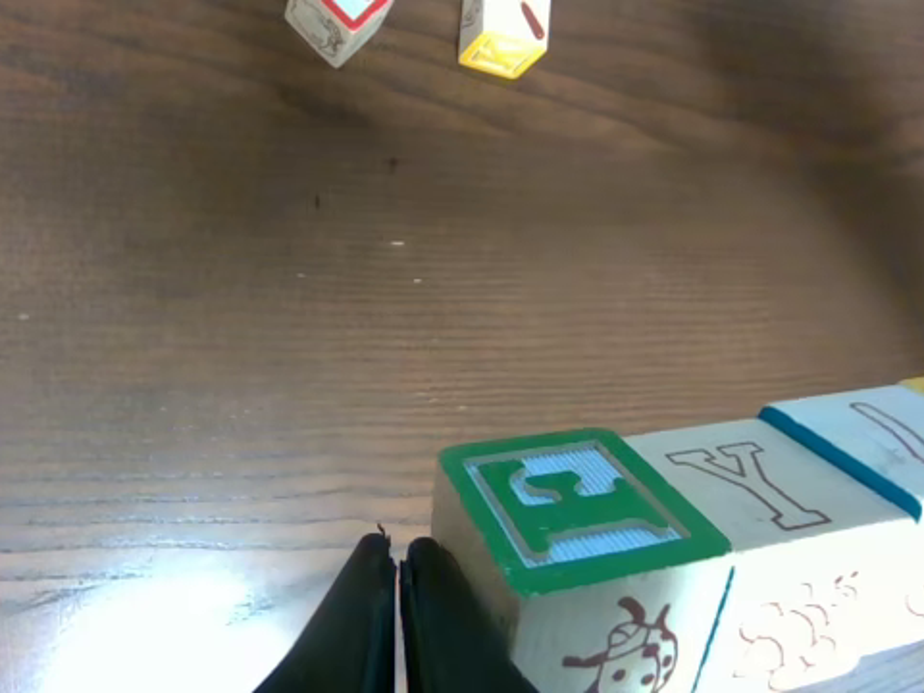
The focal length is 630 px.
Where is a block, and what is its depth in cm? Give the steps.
Location: (588, 551)
Endpoints: (459, 561), (724, 561)
Size in the image = 724 - 459 = 265 px
Physical size: about 3.2 cm
Depth = focal length * physical size / size in the image = 630 * 3.2 / 265 = 7.6 cm
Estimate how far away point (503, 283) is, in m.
0.281
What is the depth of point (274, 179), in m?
0.249
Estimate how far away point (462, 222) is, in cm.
27.5
